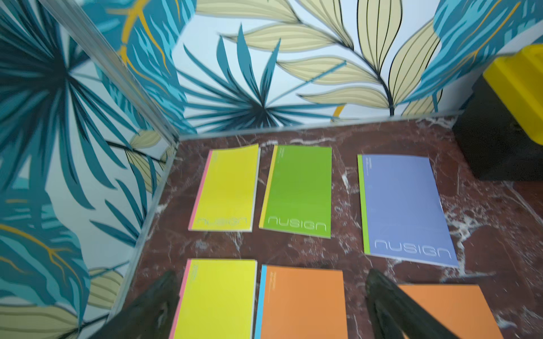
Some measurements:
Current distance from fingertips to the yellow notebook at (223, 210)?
about 0.363 m
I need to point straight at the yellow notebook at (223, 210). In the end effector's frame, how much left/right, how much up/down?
0.108 m left, then 0.190 m down
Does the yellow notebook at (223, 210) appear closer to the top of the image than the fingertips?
yes
